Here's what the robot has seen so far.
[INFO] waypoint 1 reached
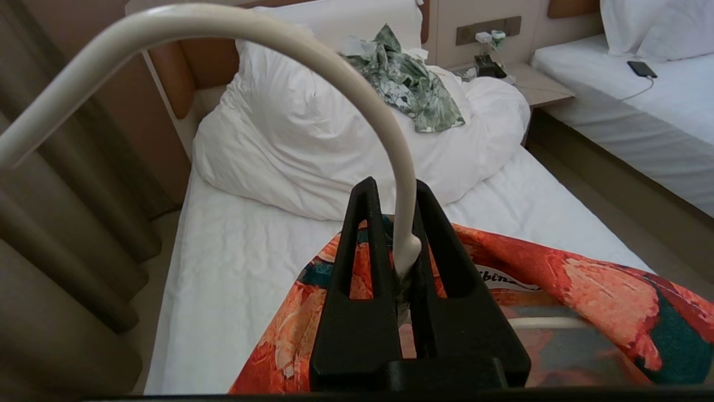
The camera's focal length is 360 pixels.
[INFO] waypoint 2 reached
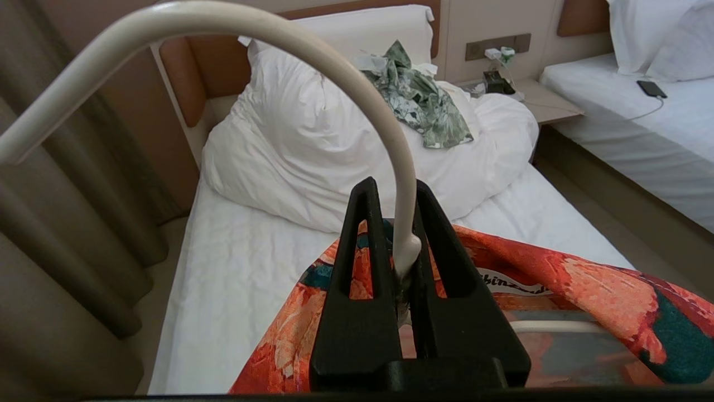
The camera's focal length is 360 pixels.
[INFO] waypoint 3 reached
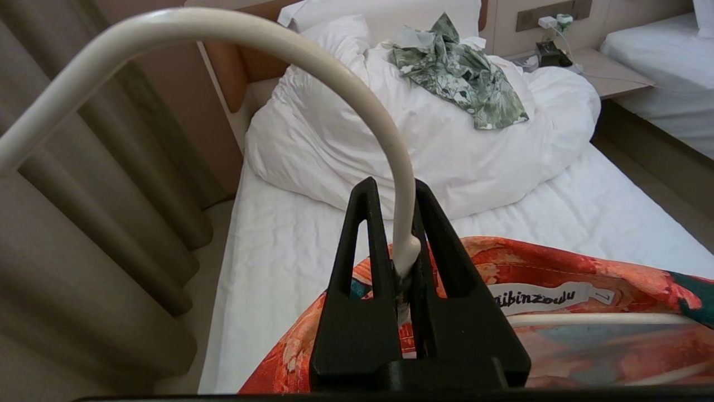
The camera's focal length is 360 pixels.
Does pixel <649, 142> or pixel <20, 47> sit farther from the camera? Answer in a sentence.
Pixel <649, 142> sits farther back.
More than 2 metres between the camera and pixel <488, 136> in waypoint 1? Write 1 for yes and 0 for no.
0
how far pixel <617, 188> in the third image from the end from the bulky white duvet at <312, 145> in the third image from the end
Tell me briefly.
Straight line: 1.53 metres.
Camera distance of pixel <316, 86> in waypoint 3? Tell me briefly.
0.98 metres.
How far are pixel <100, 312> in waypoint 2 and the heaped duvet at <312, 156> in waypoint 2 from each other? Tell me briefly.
Straight line: 1.06 metres.
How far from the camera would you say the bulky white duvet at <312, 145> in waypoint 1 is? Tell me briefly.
1.01 metres, roughly.
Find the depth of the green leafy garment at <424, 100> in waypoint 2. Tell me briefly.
Depth: 1.03 metres.
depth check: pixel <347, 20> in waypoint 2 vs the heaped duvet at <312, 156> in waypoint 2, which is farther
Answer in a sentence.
It would be pixel <347, 20> in waypoint 2.
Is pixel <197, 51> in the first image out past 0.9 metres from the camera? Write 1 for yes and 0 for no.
1
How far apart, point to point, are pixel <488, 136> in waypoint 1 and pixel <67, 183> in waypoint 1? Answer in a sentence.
That's roughly 1.64 metres.
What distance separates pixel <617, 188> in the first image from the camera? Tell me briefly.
Close to 1.70 metres.
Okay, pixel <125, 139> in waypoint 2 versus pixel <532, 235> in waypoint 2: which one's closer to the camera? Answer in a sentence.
Pixel <532, 235> in waypoint 2 is nearer the lens.
